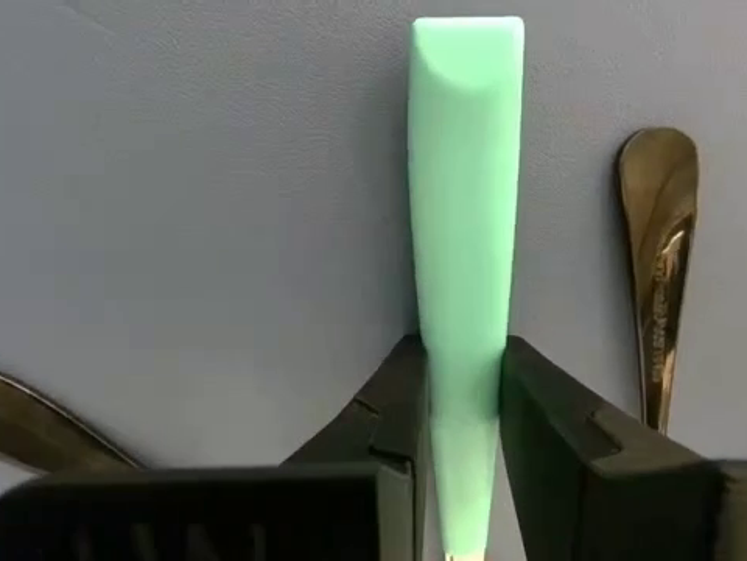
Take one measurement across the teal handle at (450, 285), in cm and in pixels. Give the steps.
Physical span ≈ 1.6 cm
Endpoints: (417, 284), (509, 287)
Span in pixels = √((509 - 417)² + (287 - 284)²) = 92 px
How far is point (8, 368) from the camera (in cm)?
8.6
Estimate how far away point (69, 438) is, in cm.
9.4
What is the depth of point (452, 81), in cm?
7.4
